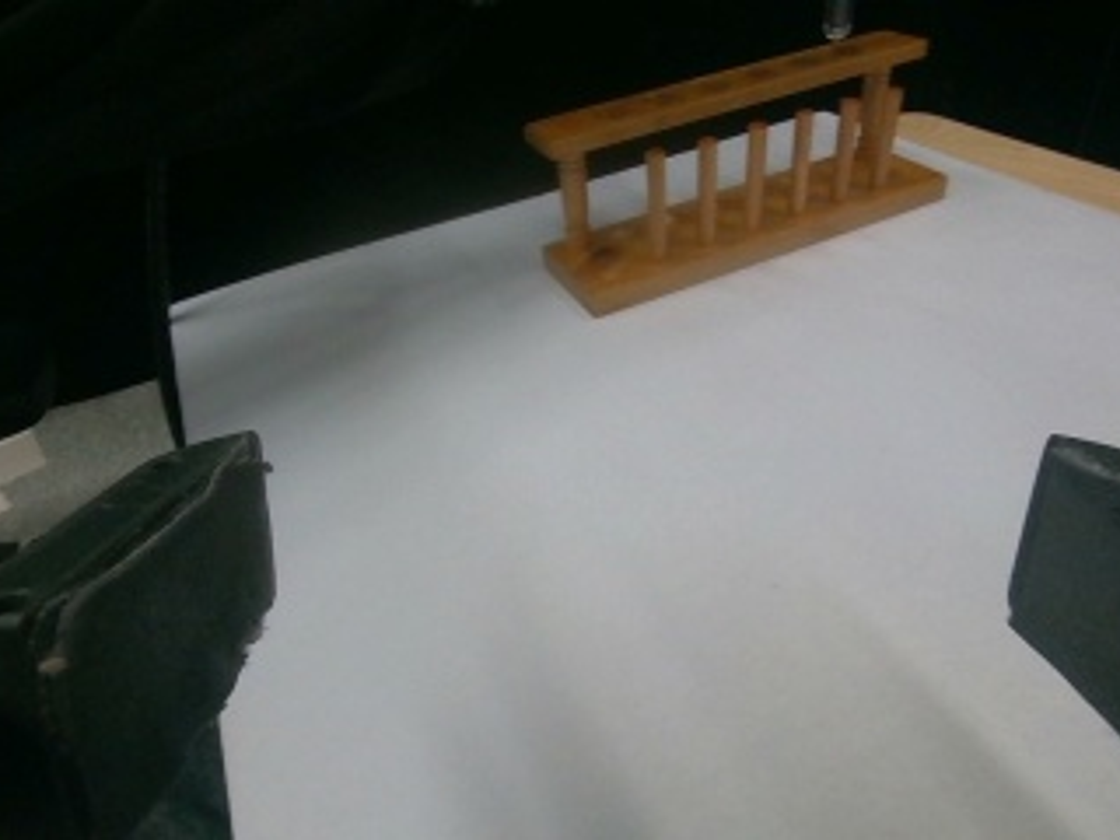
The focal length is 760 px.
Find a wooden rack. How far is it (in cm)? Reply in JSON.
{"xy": [621, 264], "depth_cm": 41.4}
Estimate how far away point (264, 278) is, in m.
0.484
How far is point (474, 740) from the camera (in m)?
0.226
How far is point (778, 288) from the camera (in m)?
0.400
